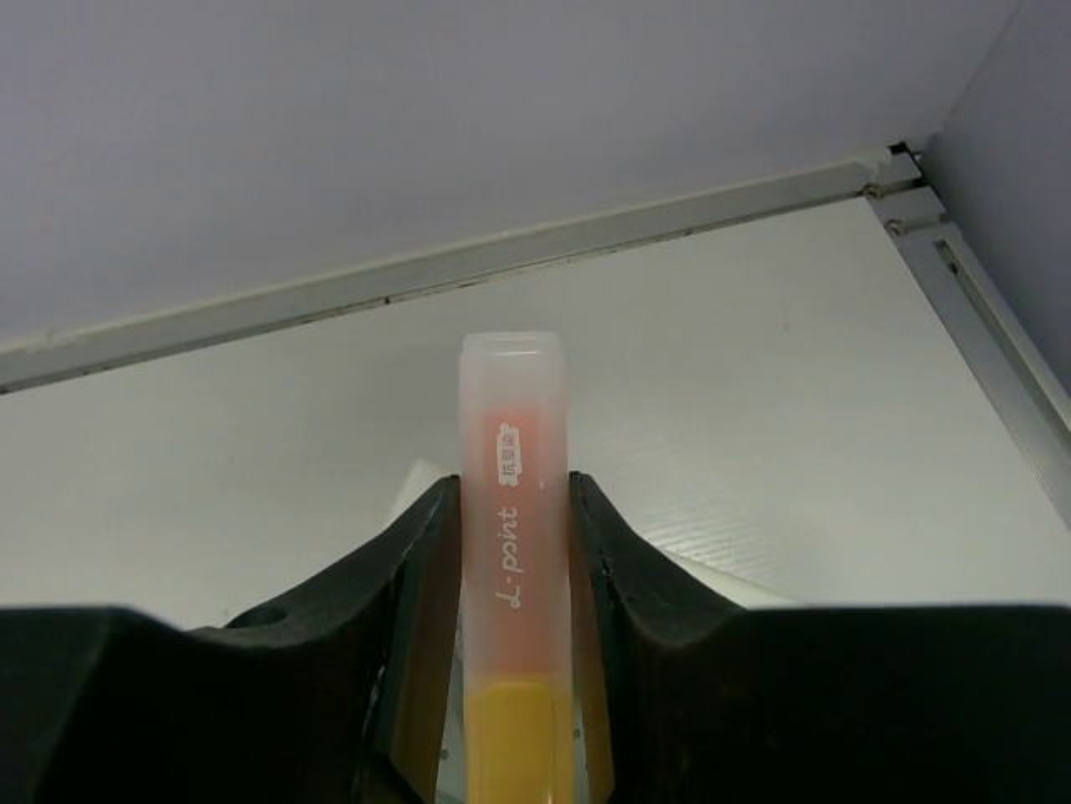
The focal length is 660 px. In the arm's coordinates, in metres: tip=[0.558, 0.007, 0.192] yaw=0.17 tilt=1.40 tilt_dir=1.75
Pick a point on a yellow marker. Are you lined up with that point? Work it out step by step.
Yellow marker: at (511, 553)
Where the gripper would land, going straight down: (515, 492)
Gap right in the image ≈ -0.001 m
Gap up in the image ≈ -0.016 m
Image right, in the arm's axes = (cos(yaw), sin(yaw)) = (cos(0.17), sin(0.17)) = (0.986, 0.169)
Image up, in the arm's axes = (-sin(yaw), cos(yaw)) = (-0.169, 0.986)
Move = gap right × image right + gap up × image up = -0.001 × (0.986, 0.169) + (-0.016) × (-0.169, 0.986) = (0.002, -0.016) m
Goal = tip + move = (0.558, 0.007) + (0.002, -0.016) = (0.560, -0.009) m
Length of the move = √(0.002² + (-0.016)²) = 0.016 m
Lined up (within 0.02 m)? 0.016 < 0.02, so yes
